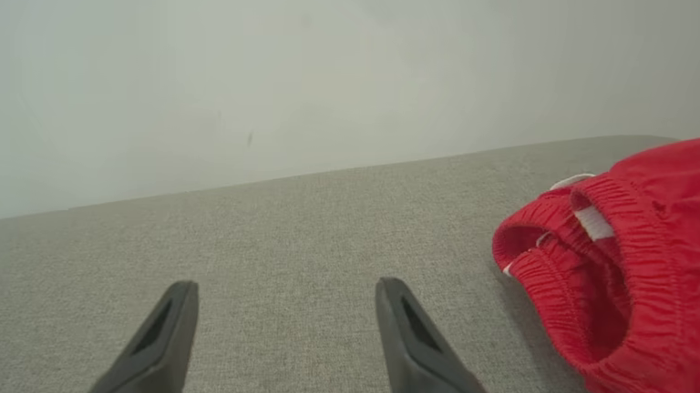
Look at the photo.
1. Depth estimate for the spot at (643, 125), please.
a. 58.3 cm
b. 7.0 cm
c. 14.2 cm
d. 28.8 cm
a
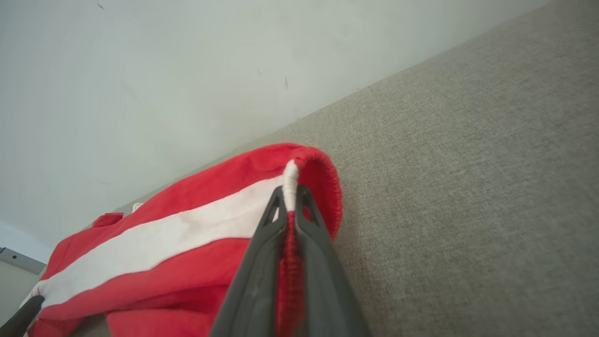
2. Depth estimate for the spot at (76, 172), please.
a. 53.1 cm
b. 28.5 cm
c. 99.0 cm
a
